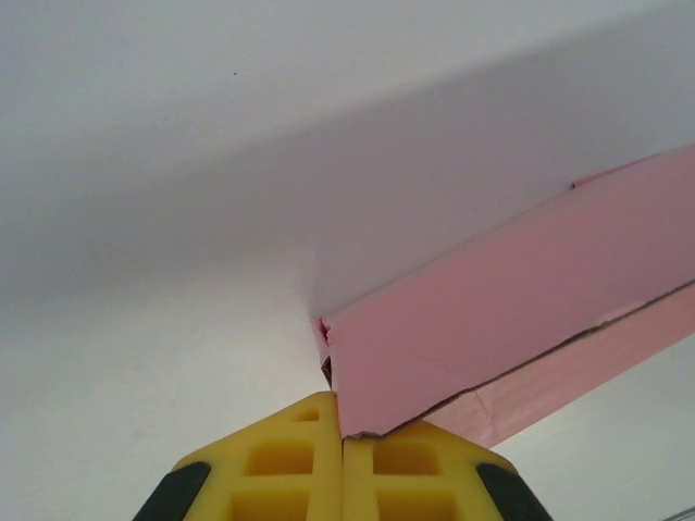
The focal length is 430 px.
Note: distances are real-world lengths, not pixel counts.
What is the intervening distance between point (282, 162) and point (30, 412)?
0.542 feet

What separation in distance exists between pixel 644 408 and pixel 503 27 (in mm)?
208

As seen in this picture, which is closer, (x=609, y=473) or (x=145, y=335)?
(x=145, y=335)

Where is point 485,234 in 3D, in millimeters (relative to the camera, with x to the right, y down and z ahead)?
(69, -13, 213)

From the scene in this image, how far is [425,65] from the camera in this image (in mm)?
208

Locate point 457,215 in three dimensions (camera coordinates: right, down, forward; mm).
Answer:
(55, -22, 213)

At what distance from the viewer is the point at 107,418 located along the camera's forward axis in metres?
0.198

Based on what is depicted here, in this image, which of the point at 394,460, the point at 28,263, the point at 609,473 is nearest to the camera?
the point at 394,460

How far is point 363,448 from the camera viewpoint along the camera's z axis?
69 millimetres

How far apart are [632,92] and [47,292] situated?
0.305m

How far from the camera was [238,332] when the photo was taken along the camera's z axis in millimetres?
203

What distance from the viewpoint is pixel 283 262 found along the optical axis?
0.205 meters

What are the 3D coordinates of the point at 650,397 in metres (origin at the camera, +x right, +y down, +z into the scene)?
(0.158, 0.071, 0.221)

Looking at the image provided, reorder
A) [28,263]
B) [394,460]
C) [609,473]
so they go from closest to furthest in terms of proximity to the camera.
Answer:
[394,460], [28,263], [609,473]

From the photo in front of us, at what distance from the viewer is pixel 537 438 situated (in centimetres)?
21.7

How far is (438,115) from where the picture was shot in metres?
0.210

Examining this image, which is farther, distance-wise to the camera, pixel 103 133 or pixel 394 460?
pixel 103 133

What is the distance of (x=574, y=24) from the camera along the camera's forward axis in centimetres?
21.5

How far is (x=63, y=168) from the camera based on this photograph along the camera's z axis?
7.57 inches

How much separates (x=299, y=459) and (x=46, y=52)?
0.706 feet

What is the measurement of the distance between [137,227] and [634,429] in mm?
269

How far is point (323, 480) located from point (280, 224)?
6.07 inches

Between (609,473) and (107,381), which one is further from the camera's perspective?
(609,473)
